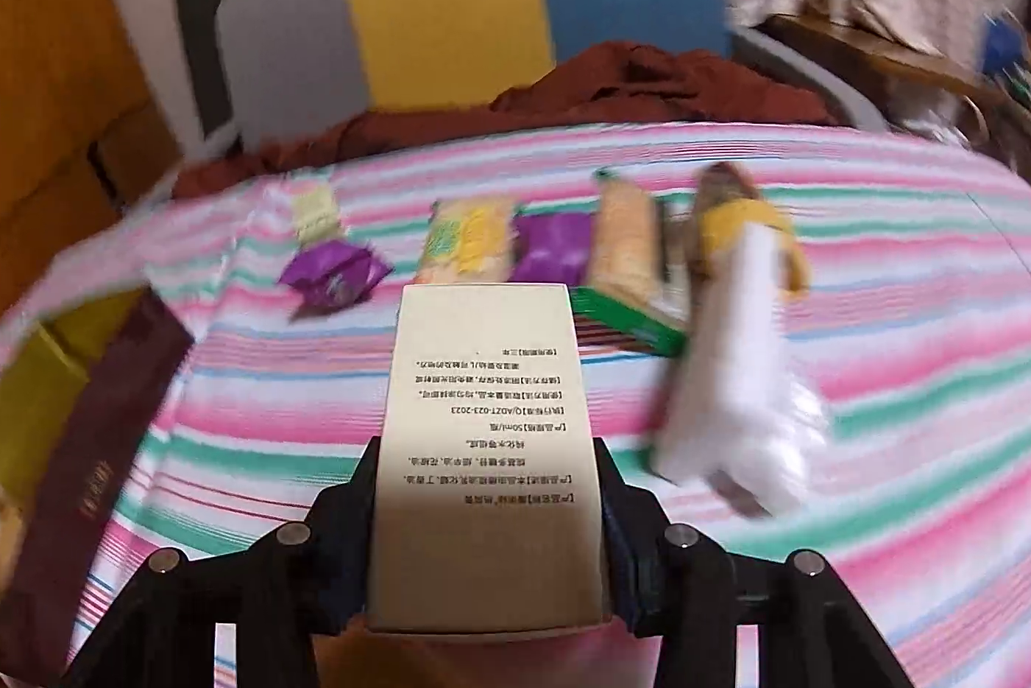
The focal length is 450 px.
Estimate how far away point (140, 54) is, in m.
0.964
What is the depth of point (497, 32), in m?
0.734
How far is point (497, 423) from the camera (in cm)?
10.5
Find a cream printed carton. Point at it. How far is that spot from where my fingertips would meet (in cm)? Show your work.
Where the fingertips would meet: at (488, 451), depth ~ 12.9 cm
Cream printed carton: at (489, 439), depth ~ 10.2 cm
Forward = object depth - fingertip depth = 10.2 - 12.9 = -2.7 cm
Right of the fingertips ~ 0.0 cm
Down from the fingertips ~ -1.1 cm
Distance = sqrt(forward**2 + right**2 + down**2) = sqrt((-2.7)**2 + 0.0**2 + (-1.1)**2) = 2.9 cm
